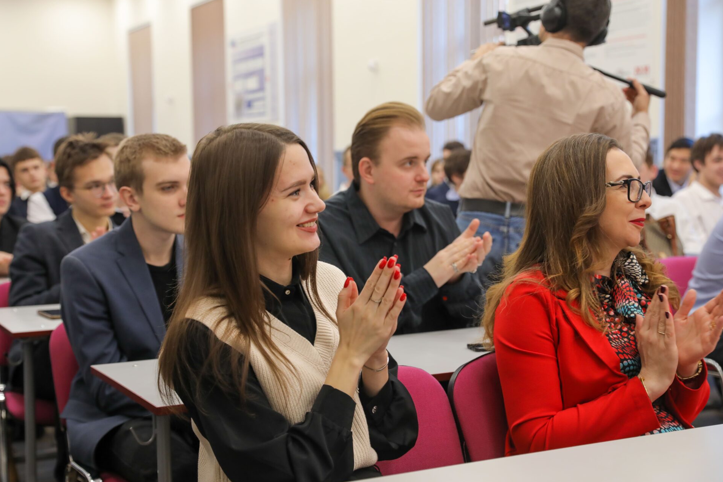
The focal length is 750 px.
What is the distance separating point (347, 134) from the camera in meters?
8.32

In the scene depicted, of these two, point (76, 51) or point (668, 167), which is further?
point (76, 51)

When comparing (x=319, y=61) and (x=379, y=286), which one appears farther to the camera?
(x=319, y=61)

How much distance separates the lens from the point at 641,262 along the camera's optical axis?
182 cm

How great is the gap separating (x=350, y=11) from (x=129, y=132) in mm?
6828

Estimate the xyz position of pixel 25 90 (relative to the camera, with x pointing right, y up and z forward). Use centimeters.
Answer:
(-584, 262, 1297)

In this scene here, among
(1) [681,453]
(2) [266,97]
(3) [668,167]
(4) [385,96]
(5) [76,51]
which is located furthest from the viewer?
(5) [76,51]

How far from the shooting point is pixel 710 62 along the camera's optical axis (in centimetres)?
553

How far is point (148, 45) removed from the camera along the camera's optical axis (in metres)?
12.5

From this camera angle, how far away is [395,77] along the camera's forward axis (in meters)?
7.63

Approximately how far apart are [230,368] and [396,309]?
292 mm

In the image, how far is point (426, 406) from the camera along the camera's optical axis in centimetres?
157

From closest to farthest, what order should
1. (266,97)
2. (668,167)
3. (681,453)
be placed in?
1. (681,453)
2. (668,167)
3. (266,97)

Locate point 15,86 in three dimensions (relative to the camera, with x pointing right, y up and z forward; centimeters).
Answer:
(-598, 267, 1289)

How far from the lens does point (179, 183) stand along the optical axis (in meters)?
2.34

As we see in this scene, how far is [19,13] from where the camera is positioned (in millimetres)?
12964

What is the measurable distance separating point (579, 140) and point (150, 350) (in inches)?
52.0

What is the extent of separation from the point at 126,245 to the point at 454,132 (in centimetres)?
526

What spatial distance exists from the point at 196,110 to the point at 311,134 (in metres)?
3.03

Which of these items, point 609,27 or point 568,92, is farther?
point 609,27

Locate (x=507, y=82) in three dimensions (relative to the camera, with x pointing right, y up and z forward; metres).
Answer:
(0.57, 0.61, 2.91)

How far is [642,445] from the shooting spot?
125 centimetres

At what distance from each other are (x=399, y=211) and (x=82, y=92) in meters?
12.5
